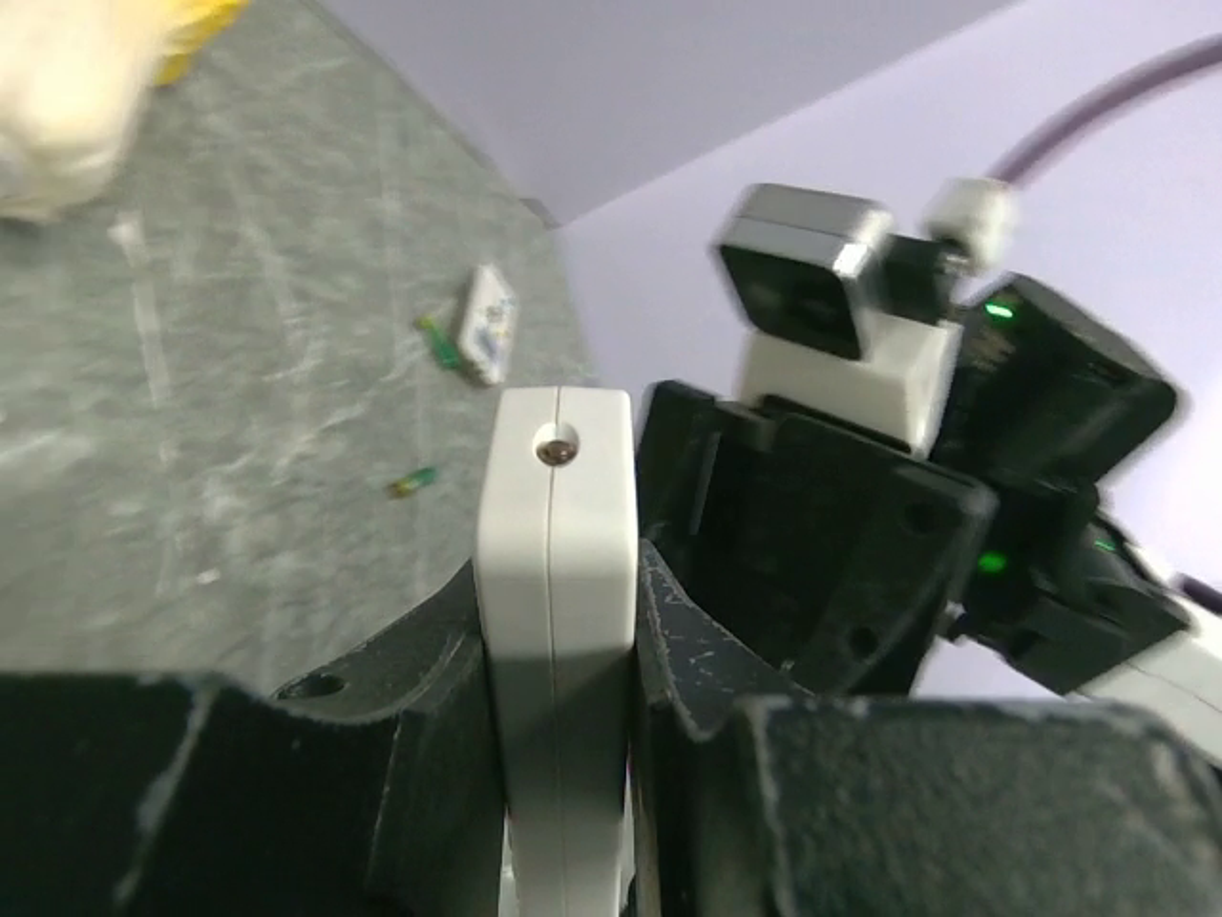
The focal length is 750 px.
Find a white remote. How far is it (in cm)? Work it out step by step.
Pixel: (558, 505)
Opposite edges: (489, 652), (631, 652)
Span in the image = 631 − 489 = 142 px
Actual span ≈ 1.8 cm
Depth = focal length × actual span ÷ span in the image = 750 × 1.8 ÷ 142 = 9.5 cm
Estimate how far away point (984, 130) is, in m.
0.816
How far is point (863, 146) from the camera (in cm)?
86.2
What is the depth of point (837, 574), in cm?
20.5
